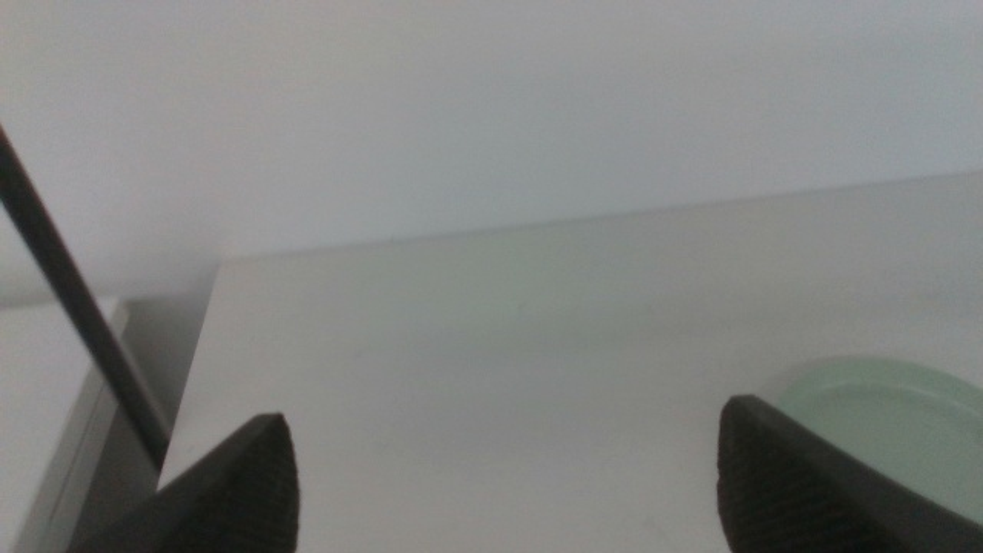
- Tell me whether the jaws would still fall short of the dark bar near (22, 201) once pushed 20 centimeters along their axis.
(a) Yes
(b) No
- (a)
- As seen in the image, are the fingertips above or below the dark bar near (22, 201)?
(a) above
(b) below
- (b)
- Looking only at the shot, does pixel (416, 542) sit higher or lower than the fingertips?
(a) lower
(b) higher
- (a)
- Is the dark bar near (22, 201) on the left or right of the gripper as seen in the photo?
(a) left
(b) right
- (a)
